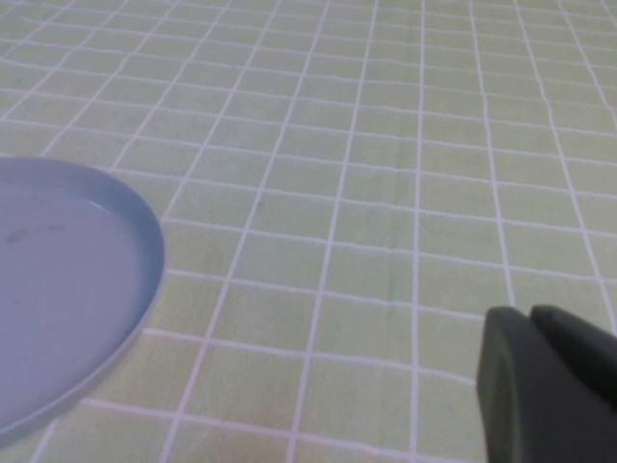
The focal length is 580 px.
Prompt: What's the depth to the spot at pixel x=167, y=172 (mm)? Just the number.
Response: 366

Prompt: What's the depth to the spot at pixel x=549, y=266 (mm)? Just the number.
Response: 319

Prompt: What's the depth to the grey-blue plate at pixel x=58, y=289 (mm)? Just the number.
Response: 285

Prompt: What's the depth to the spot at pixel x=402, y=257 (mm)? Just the number.
Response: 319

Prompt: What's the depth to the spot at pixel x=13, y=345 (mm)? Just the number.
Response: 260

Prompt: What's the depth to the spot at pixel x=287, y=388 (mm)? Just the number.
Response: 253

Prompt: What distance separates the spot at pixel x=299, y=237 from the camera (mm)? Just the number.
Response: 326

Prompt: Quick one: depth of the spot at pixel x=305, y=147 (mm)? Just the number.
Response: 395

